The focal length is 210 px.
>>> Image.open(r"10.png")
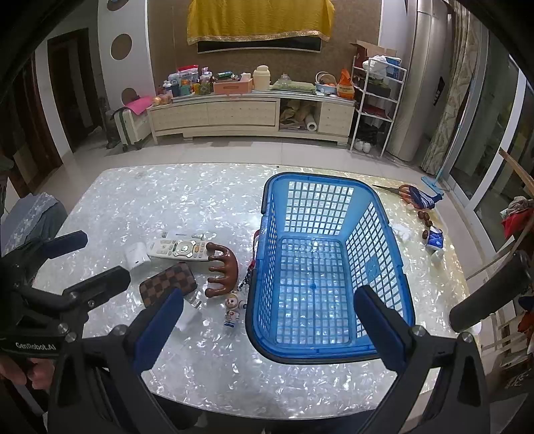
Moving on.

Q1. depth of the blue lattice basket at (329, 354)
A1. 16 cm.

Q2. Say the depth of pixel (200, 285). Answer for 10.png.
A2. 34 cm.

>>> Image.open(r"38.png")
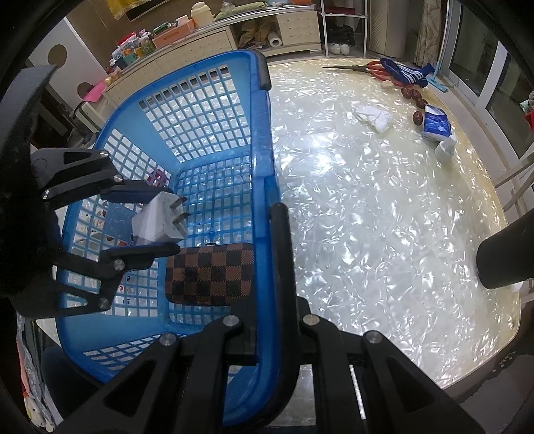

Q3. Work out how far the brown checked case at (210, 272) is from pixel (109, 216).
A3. 12 cm.

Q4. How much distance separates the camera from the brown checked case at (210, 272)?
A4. 19 cm.

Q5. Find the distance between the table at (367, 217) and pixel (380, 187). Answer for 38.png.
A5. 4 cm.

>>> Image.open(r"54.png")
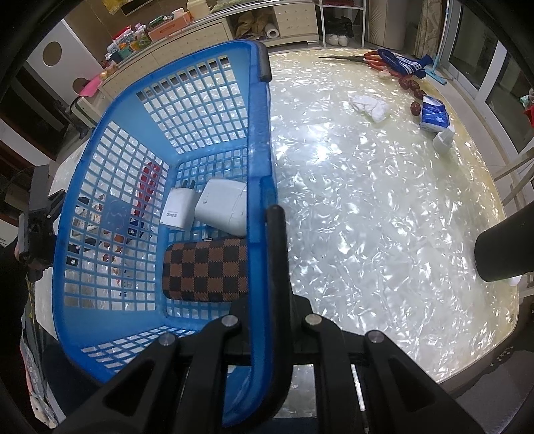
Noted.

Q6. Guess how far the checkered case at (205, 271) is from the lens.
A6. 19 cm.

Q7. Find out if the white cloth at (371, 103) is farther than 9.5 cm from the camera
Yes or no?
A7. Yes.

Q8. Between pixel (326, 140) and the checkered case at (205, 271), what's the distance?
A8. 21 cm.

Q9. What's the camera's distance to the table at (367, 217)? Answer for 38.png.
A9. 20 cm.

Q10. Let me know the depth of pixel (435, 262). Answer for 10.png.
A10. 37 cm.

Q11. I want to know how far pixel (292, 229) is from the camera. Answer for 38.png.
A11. 22 cm.

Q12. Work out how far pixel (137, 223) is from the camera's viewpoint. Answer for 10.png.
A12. 44 cm.

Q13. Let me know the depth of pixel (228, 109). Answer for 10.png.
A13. 144 cm.

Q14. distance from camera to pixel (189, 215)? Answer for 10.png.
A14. 46 cm.

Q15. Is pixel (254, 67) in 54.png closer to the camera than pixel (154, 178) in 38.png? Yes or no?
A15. Yes.

